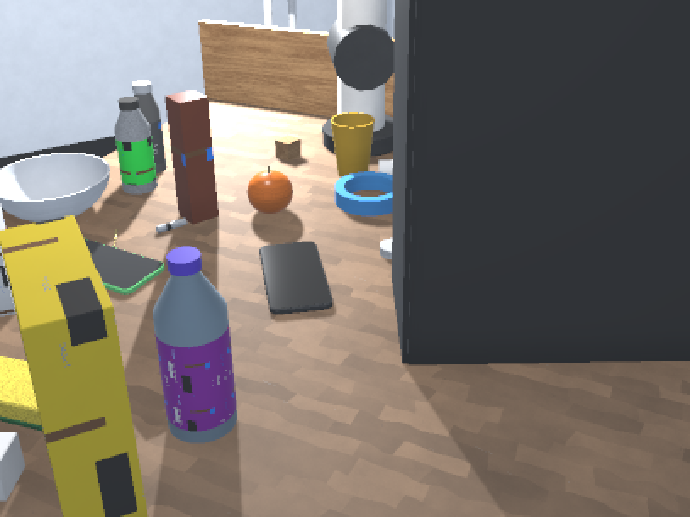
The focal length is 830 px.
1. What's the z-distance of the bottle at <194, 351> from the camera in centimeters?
The depth of the bottle at <194, 351> is 73.9 centimeters.
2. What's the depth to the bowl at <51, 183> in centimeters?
The camera is separated from the bowl at <51, 183> by 126.6 centimeters.
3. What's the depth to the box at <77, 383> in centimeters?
The box at <77, 383> sits 59.9 centimeters from the camera.
